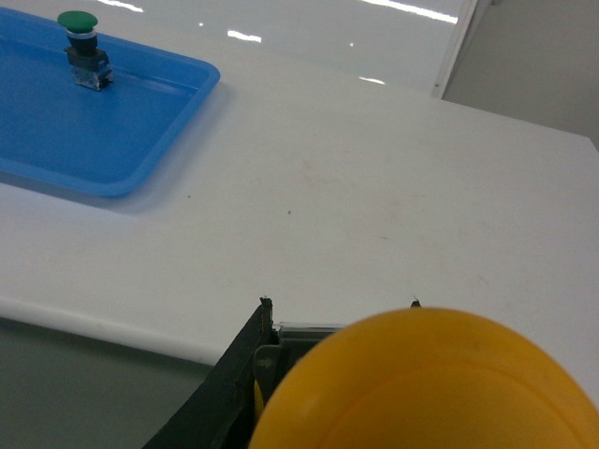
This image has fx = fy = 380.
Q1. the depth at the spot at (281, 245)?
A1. 35.3 cm

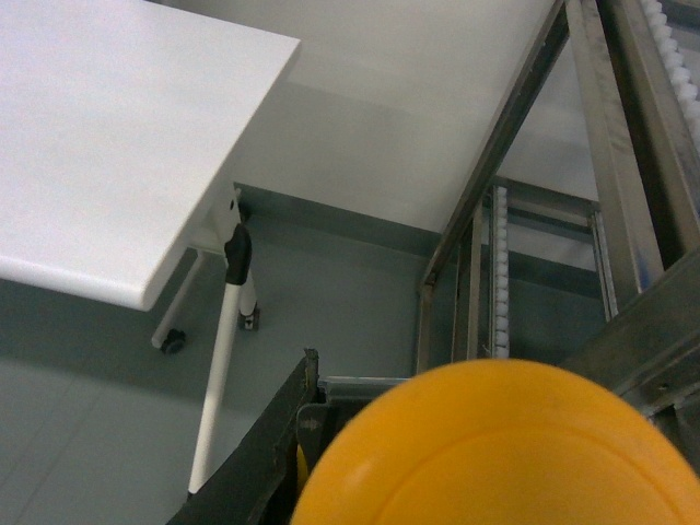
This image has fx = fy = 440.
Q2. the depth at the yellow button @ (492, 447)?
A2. 5.9 cm

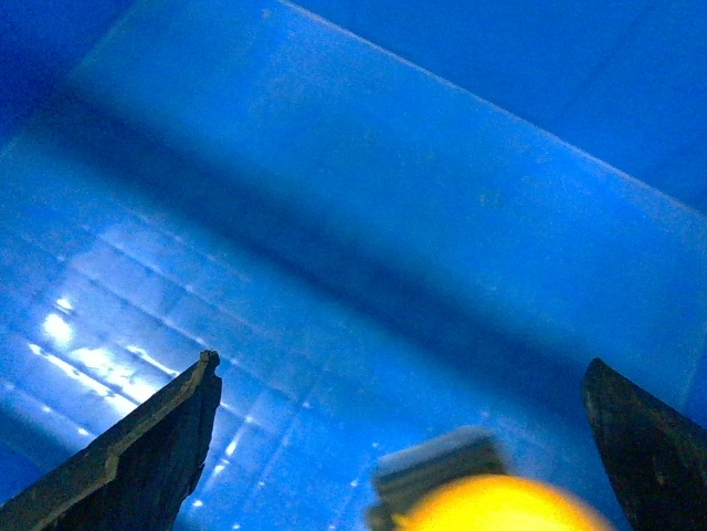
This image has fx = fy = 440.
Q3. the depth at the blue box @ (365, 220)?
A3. 25.4 cm

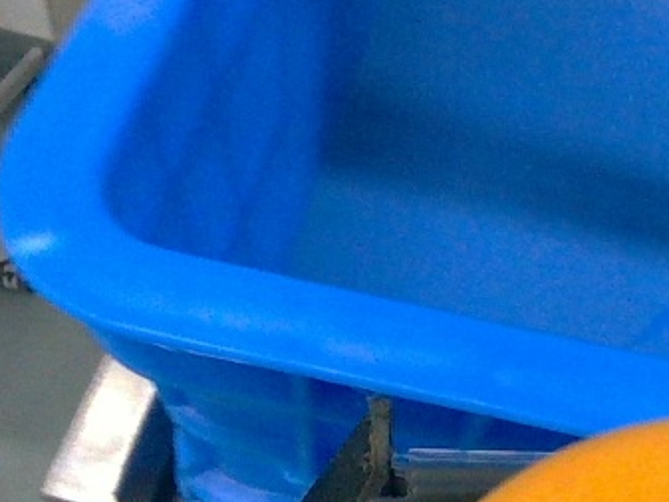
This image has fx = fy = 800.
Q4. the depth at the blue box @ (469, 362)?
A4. 12.2 cm

